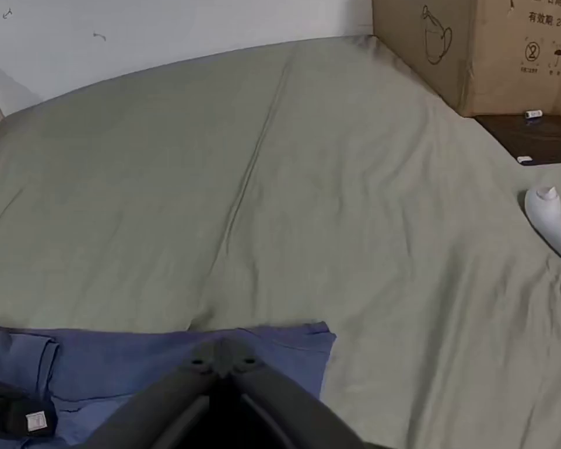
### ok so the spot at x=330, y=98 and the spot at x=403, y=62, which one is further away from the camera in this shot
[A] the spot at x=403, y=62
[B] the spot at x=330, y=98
A

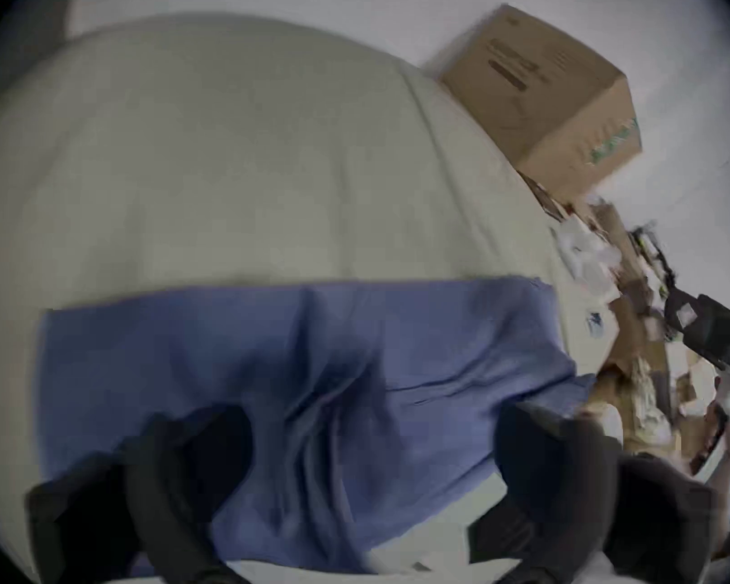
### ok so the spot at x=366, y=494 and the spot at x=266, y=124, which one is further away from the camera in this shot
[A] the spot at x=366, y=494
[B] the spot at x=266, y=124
B

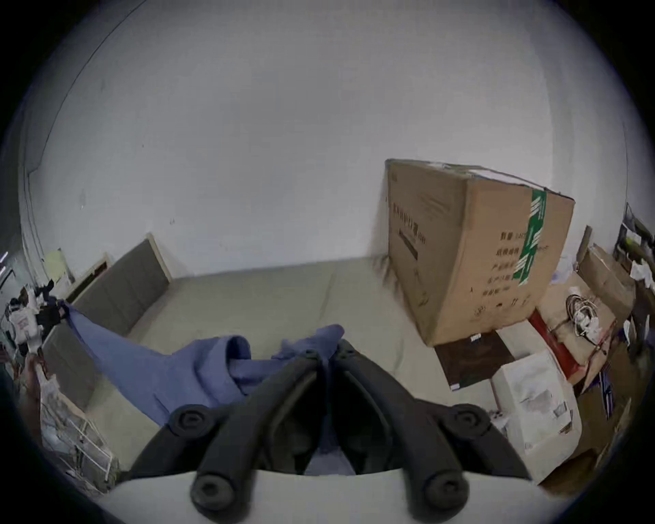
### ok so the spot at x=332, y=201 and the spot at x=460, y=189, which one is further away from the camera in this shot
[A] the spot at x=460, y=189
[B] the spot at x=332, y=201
B

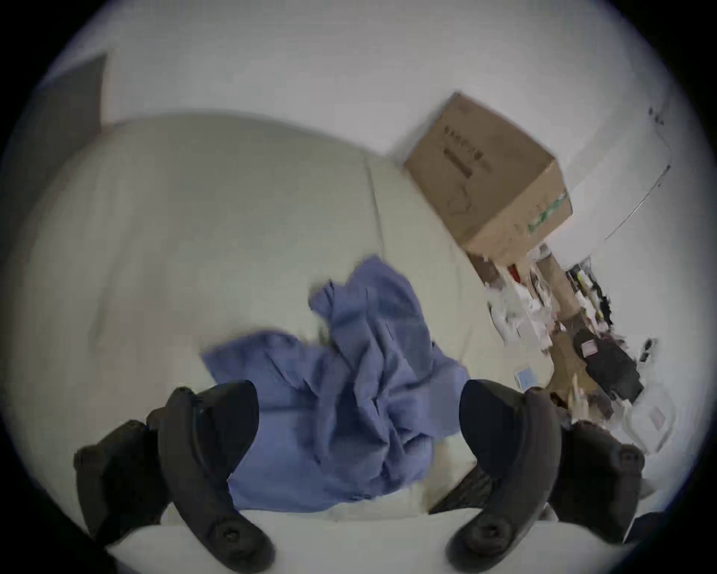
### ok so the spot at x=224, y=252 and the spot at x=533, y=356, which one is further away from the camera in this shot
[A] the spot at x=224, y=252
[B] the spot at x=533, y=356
B

